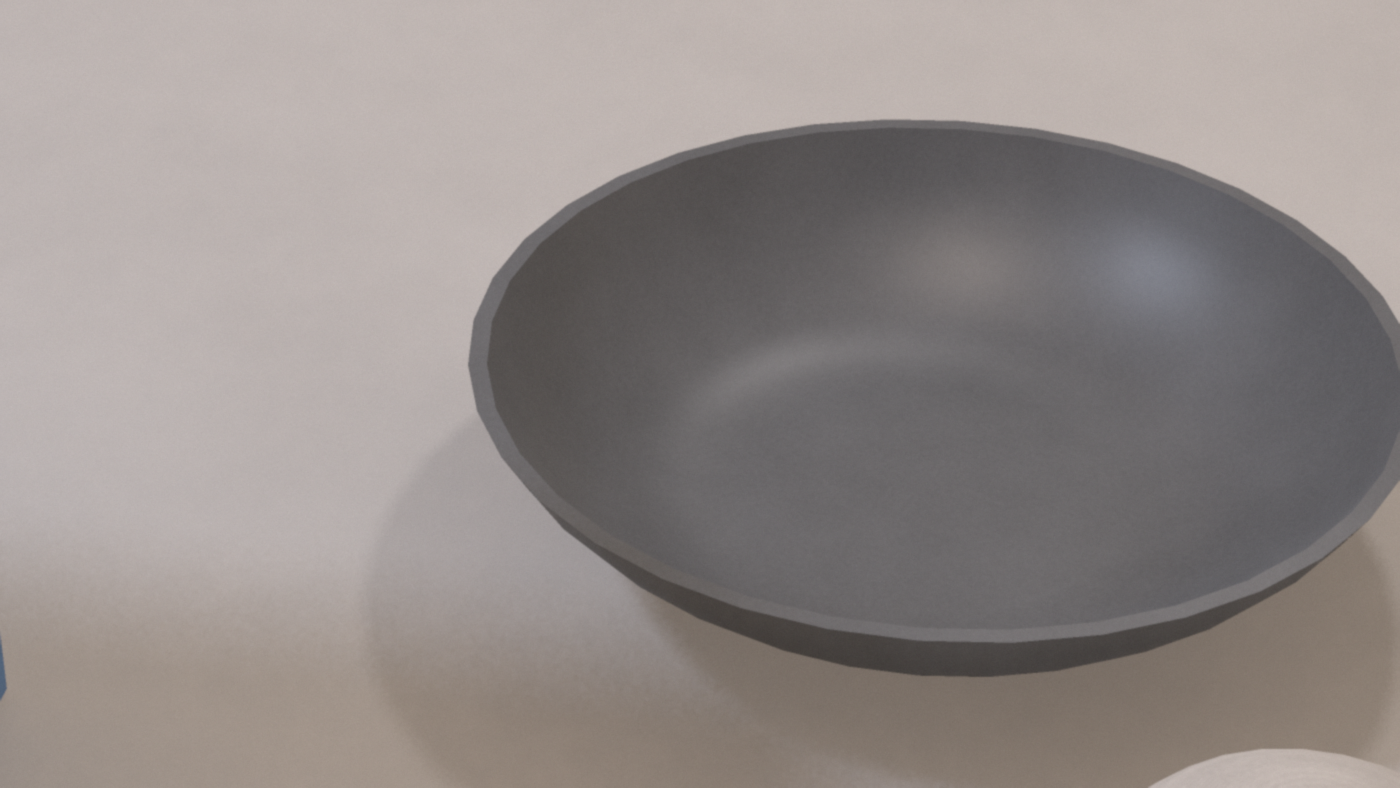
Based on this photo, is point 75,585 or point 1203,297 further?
point 1203,297

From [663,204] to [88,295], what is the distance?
0.350 ft

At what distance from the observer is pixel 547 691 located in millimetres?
545

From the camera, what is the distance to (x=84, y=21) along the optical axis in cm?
72.4

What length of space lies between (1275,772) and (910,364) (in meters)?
0.20

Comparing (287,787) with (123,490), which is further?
(123,490)

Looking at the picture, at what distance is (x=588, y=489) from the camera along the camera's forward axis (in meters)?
0.57

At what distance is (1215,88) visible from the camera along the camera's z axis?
0.71 m

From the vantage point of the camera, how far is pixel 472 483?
0.59 meters

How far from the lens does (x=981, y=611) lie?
0.56m

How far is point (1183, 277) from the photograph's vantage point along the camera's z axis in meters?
0.61

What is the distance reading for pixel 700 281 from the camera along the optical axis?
61.5 centimetres

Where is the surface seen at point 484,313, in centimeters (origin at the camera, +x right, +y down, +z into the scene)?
(-3.5, -1.3, 57.6)

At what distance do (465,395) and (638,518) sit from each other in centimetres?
5.7

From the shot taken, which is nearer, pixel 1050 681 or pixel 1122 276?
pixel 1050 681

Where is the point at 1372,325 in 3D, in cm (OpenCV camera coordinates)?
(10.9, -1.1, 57.9)

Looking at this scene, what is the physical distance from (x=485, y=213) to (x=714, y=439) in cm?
9.0

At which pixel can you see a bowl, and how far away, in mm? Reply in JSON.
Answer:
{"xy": [941, 392], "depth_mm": 608}
